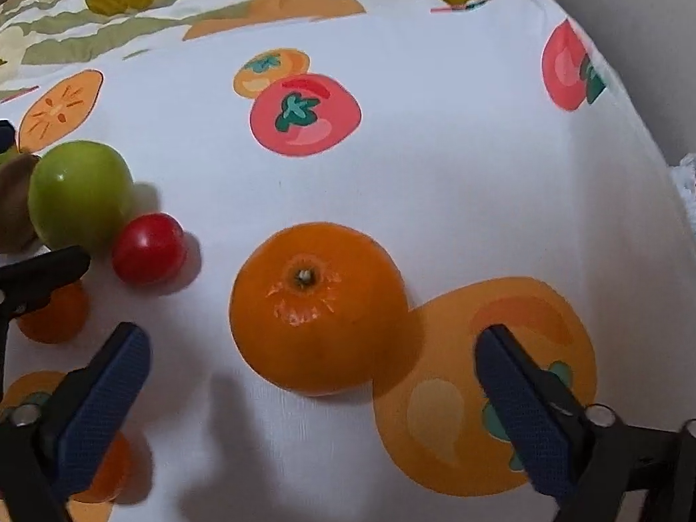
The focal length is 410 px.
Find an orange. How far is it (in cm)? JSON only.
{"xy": [317, 301], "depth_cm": 11.6}
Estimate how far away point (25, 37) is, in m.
0.74
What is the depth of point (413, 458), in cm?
12.4
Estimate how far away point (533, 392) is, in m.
0.07
